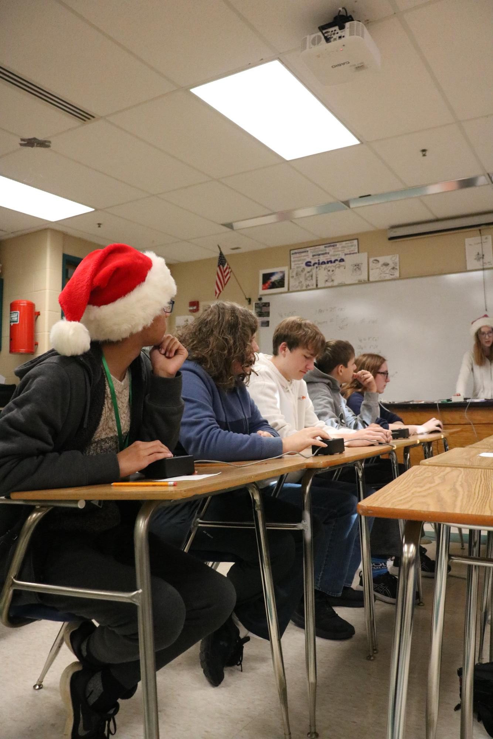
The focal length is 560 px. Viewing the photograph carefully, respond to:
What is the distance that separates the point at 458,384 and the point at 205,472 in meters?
4.30

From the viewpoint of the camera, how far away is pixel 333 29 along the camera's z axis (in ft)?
8.26

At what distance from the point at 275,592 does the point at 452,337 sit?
4190 millimetres

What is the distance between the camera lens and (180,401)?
138 cm

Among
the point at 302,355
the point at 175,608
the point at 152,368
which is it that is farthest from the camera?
the point at 302,355

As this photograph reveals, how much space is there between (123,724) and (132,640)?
45 centimetres

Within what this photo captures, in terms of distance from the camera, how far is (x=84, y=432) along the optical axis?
1.18 m

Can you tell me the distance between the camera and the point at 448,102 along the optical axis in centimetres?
322

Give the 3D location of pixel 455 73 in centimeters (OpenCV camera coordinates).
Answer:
(109, -154, 295)

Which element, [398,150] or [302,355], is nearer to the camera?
[302,355]

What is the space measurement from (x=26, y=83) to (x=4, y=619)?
2.88 metres

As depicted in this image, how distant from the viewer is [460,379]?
5059 mm

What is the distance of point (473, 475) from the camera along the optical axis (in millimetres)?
1155

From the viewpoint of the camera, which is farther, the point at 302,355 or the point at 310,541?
the point at 302,355

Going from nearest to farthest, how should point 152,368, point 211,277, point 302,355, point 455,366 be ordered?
point 152,368 → point 302,355 → point 455,366 → point 211,277

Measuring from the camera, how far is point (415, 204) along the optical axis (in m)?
4.86

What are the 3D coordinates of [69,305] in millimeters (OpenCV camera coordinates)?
(-380, -138, 1213)

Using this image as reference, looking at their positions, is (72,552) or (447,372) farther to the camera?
(447,372)

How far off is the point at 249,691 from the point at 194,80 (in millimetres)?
2817

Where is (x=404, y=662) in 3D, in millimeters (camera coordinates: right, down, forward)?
(228, 423, 816)

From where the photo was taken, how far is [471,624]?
3.87 ft

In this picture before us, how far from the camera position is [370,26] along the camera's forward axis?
8.58 feet

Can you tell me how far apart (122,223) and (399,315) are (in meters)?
2.77
